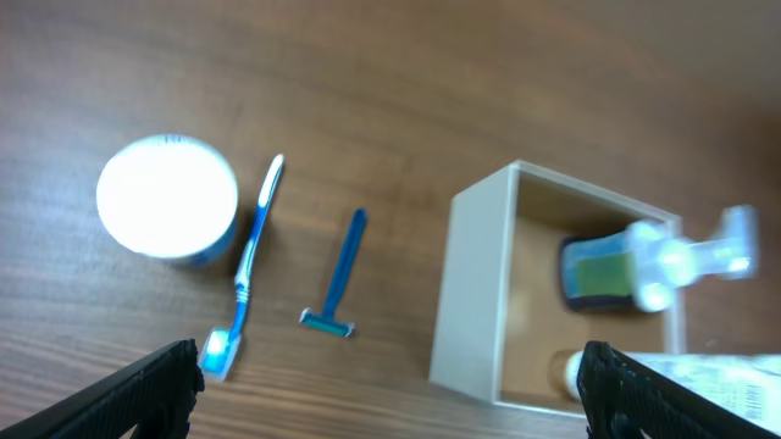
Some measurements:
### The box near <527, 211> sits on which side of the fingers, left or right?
right

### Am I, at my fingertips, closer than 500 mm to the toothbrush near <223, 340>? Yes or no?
yes

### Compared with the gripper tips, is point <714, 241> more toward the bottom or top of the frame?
top

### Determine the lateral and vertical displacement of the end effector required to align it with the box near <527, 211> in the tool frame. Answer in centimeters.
right 14.3, down 10.3

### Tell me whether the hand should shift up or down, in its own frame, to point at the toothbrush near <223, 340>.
down

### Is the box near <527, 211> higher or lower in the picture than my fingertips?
higher

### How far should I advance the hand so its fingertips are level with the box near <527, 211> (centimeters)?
31.0

